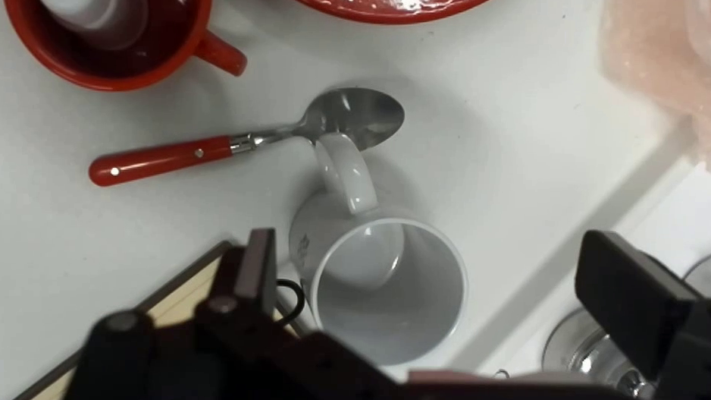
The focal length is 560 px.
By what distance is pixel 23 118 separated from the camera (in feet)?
1.029

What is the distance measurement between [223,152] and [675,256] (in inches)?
13.55

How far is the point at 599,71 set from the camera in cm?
38.9

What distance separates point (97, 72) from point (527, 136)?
0.900ft

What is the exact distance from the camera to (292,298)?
375mm

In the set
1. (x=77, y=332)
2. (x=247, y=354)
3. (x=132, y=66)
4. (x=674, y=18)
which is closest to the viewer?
(x=247, y=354)

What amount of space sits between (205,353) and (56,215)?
10.47 inches

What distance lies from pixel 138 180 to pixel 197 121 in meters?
0.052

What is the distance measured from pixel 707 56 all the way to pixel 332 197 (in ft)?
0.821

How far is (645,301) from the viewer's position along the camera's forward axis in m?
0.134

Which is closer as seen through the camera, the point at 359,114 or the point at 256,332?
the point at 256,332

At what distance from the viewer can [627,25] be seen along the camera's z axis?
1.261 ft

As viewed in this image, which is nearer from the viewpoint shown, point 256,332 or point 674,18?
point 256,332

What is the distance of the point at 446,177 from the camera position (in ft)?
1.251

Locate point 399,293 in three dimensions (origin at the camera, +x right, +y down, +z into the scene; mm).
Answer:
(27, 59, 356)

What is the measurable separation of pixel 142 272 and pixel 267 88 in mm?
142

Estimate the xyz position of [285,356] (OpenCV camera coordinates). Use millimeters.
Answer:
(-12, 26, 94)

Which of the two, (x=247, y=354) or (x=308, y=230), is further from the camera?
(x=308, y=230)

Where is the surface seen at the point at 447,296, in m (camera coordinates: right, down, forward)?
(0.050, 0.053, 0.313)

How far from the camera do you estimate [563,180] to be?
1.318ft

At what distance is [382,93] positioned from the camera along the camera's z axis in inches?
13.67

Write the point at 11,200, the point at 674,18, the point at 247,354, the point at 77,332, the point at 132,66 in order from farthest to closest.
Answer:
the point at 674,18, the point at 77,332, the point at 11,200, the point at 132,66, the point at 247,354

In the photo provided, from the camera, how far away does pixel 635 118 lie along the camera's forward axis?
15.85 inches
